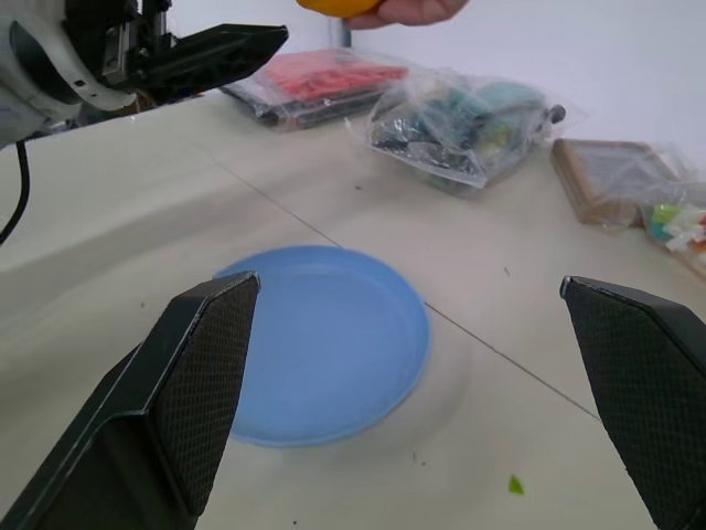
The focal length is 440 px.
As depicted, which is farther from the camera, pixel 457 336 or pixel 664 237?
pixel 664 237

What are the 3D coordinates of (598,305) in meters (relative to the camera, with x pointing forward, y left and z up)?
(0.088, -0.051, -0.008)

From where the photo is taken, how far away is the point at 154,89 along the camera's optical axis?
242 mm

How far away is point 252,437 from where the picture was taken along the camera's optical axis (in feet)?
0.889

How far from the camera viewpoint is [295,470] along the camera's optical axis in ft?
0.875

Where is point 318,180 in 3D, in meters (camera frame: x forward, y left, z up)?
(0.565, 0.039, 0.107)

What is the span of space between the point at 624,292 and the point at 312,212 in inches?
17.32

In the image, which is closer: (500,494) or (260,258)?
(500,494)

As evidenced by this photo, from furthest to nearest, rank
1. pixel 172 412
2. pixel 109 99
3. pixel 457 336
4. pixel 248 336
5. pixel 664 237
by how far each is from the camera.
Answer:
pixel 664 237 > pixel 457 336 > pixel 109 99 > pixel 248 336 > pixel 172 412

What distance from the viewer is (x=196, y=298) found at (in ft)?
0.252

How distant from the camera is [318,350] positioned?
34.0cm

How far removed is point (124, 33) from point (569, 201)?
19.55 inches

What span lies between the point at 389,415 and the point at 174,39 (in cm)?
26.5

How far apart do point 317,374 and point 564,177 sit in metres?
0.435

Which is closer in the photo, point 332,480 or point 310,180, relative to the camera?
point 332,480

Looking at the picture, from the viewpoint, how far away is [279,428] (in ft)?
0.933

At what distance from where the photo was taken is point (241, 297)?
0.290 ft

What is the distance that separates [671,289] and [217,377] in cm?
47.3

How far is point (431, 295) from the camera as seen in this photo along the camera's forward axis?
39.9 cm

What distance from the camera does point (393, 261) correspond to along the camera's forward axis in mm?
438

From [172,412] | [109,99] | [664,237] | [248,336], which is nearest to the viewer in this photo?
[172,412]

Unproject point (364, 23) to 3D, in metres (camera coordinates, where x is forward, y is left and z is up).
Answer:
(0.275, -0.010, 0.151)

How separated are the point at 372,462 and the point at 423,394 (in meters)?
0.064
